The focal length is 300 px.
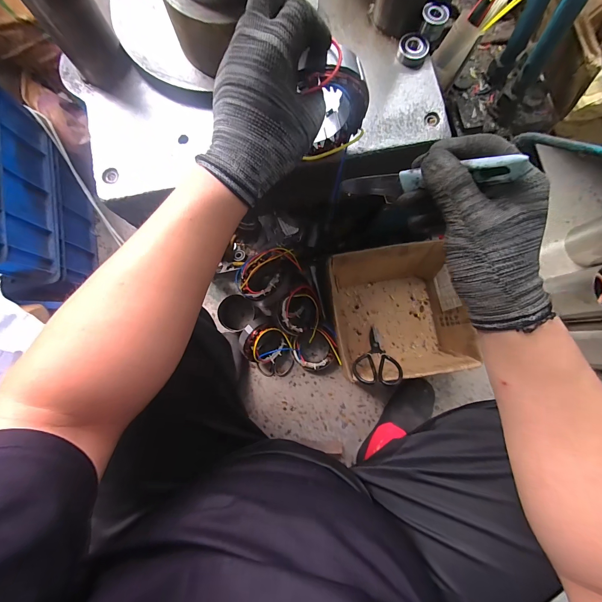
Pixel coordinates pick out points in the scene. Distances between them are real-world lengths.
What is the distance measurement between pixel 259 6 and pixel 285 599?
440 millimetres

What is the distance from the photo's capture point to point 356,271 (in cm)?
78.2

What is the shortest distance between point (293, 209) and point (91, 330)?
60.4cm

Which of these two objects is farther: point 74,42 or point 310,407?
point 310,407

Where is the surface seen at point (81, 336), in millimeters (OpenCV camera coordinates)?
(-165, 27, 225)

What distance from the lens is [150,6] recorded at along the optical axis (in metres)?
0.39

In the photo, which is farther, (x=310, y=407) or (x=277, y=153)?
(x=310, y=407)

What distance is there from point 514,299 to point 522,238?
0.05 metres

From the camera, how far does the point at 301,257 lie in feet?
2.64

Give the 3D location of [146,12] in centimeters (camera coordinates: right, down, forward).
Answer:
(-20.1, -37.6, 38.8)

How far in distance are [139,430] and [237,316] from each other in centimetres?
47.3

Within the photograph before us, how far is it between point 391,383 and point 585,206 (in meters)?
0.76

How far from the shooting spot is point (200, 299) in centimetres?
28.6

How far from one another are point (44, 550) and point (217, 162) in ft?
0.92

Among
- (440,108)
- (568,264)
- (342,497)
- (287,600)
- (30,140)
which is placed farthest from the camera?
(568,264)

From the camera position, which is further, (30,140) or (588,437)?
(30,140)

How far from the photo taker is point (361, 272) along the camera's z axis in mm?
784

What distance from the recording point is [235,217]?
269mm

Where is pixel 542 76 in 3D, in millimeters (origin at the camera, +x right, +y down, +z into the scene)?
(442, -412, 546)

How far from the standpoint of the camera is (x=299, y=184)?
732 mm

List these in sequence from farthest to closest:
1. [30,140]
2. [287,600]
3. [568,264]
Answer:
[568,264] > [30,140] > [287,600]

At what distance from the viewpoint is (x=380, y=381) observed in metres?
0.62

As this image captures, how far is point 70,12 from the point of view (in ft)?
1.05
